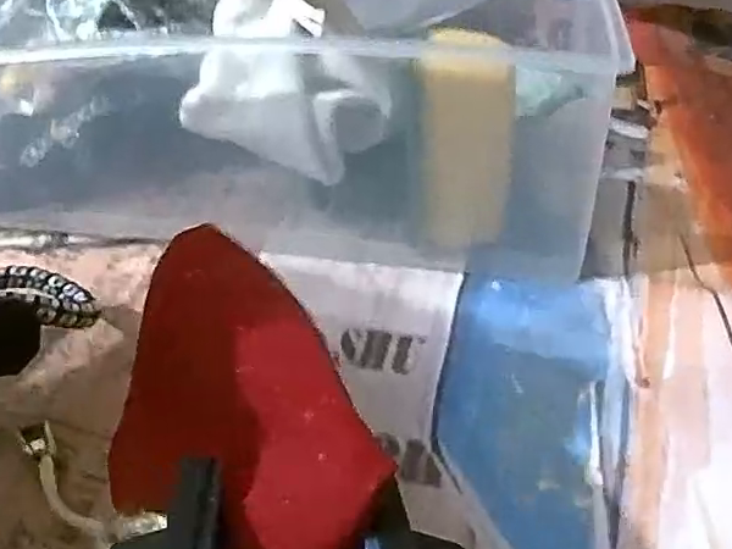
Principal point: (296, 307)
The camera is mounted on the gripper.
> Find the red velvet pouch in the camera frame (x right, y up, z backward) and report its coordinates in centimeters.
[-0.5, -1.9, -12.1]
> Find the yellow sponge in the camera frame (x right, y up, z backward) and report its coordinates in centimeters.
[4.9, 3.9, -19.3]
